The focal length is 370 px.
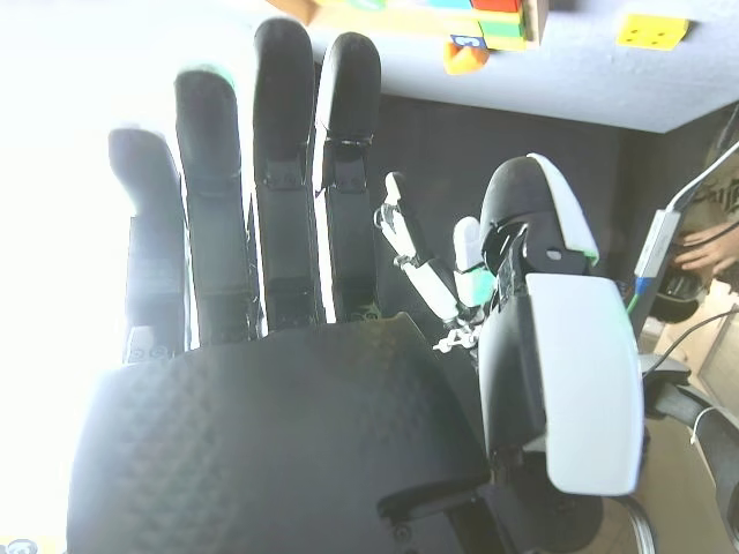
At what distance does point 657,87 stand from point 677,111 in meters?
0.102

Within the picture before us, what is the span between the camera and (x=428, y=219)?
85.7 cm

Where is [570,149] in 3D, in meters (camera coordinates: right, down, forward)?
(0.472, -0.350, 0.854)

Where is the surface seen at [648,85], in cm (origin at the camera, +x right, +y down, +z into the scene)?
(30.7, -23.4, 38.6)

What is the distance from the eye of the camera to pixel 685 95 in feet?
1.279

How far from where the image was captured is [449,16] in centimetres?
24.2

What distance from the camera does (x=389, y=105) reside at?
0.783m

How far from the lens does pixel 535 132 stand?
82.1 cm

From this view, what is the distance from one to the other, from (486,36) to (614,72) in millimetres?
208

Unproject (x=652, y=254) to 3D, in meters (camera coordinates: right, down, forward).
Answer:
(0.352, -0.053, 0.447)

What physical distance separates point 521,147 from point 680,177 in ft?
1.388

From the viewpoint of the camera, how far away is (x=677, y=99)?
410 millimetres

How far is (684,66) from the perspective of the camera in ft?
1.047

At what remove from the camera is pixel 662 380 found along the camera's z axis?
1.618 feet

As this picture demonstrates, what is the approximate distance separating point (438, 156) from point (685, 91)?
0.482 metres

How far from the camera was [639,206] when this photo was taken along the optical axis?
3.011 feet
